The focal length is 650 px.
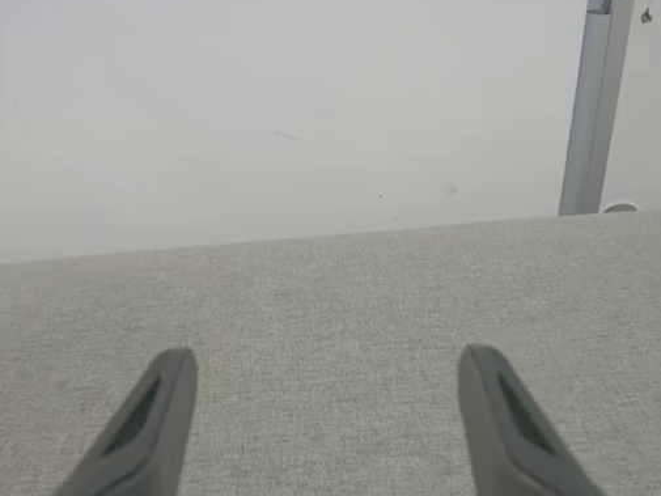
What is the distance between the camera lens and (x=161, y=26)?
1.646 feet

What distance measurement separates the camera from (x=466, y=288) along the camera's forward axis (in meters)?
0.352

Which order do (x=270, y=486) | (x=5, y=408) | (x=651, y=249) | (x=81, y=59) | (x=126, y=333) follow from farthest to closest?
(x=81, y=59) > (x=651, y=249) > (x=126, y=333) > (x=5, y=408) > (x=270, y=486)

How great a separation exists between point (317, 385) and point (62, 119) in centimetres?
36.2

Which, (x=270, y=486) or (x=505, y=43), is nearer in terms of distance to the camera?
(x=270, y=486)

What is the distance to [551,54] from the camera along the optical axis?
1.799 feet

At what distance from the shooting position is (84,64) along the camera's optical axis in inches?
20.00

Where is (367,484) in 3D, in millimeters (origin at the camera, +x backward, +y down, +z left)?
(-238, 87, -13)

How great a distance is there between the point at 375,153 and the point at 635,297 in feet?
0.925

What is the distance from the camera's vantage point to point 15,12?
0.482 m

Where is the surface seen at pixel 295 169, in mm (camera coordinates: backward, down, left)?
(-573, -69, 32)

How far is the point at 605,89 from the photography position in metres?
0.634

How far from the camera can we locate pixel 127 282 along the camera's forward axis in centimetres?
37.4

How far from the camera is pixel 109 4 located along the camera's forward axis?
1.605ft

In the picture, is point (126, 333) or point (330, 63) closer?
point (126, 333)

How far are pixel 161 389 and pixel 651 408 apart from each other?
9.37 inches

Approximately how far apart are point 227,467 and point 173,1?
376mm
